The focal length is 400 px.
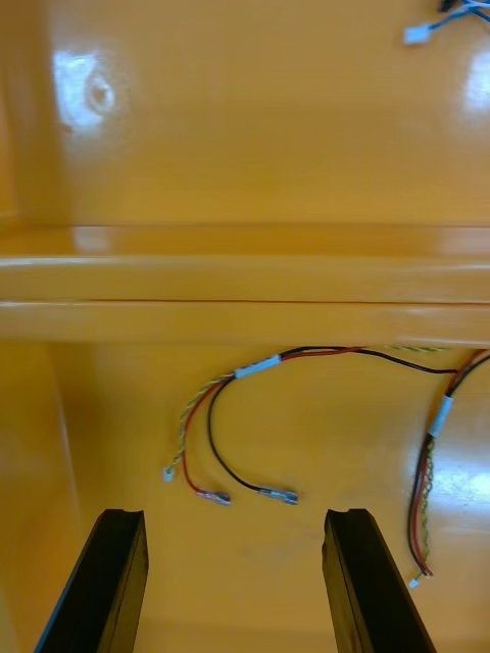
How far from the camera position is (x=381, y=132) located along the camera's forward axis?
169 mm

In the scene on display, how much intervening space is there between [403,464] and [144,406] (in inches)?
5.73

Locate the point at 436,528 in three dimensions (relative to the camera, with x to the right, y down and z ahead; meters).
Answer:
(0.117, 0.118, 0.233)

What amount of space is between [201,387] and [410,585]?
183 millimetres

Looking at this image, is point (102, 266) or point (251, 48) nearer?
point (102, 266)

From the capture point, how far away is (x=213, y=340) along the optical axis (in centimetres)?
13.6

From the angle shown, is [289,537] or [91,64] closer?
[91,64]

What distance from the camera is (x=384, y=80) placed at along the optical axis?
0.535ft

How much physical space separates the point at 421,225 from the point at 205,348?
0.117m

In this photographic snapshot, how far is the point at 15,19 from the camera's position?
6.48 inches

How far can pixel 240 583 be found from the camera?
0.255m

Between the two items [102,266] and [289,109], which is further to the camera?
[289,109]

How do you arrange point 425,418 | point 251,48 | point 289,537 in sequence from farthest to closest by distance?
point 289,537
point 425,418
point 251,48

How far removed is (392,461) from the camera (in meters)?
0.220

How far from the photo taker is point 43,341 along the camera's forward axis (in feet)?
0.458

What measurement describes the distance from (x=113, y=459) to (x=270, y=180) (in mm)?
173

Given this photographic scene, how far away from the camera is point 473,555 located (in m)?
0.238

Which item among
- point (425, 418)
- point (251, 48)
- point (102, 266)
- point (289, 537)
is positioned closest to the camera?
point (102, 266)

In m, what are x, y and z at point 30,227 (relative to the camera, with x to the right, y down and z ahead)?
(-0.097, -0.047, 0.187)

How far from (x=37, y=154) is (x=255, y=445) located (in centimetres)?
18.0

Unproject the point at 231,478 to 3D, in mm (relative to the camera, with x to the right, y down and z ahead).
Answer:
(-3, 87, 229)

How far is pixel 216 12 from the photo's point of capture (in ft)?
0.522

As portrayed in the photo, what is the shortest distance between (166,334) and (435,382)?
0.472ft
